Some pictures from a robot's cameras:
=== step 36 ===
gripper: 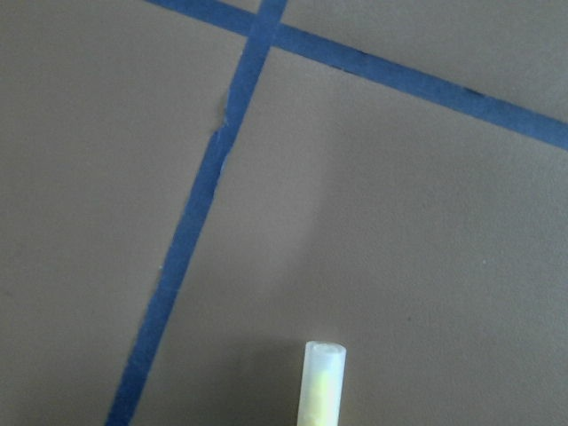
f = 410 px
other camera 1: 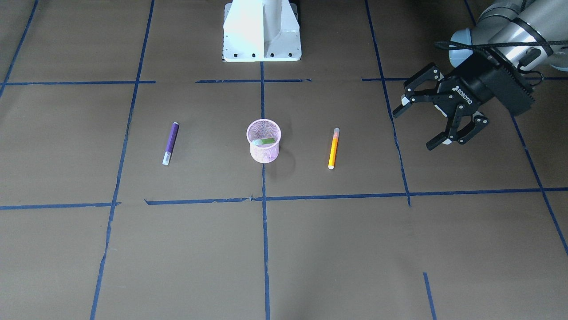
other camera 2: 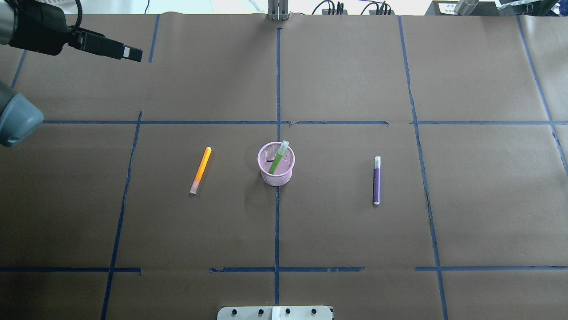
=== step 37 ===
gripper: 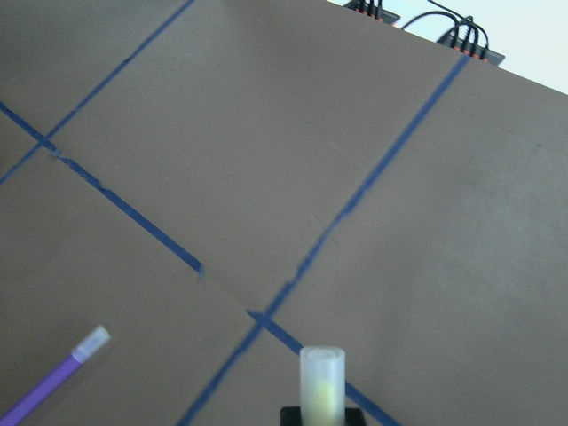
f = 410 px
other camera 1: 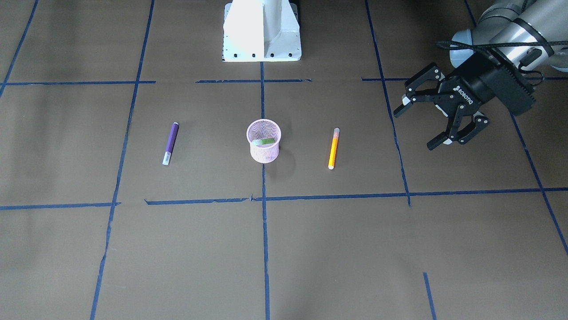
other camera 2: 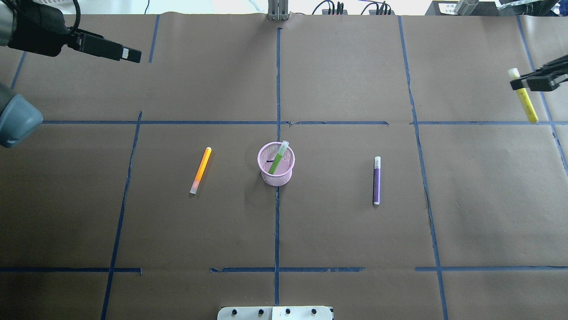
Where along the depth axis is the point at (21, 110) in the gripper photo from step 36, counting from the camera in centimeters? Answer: 17.3 centimeters
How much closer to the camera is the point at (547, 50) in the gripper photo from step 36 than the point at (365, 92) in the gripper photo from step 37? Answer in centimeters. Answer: 34.4 centimeters
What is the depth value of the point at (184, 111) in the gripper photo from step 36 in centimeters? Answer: 17.1 centimeters
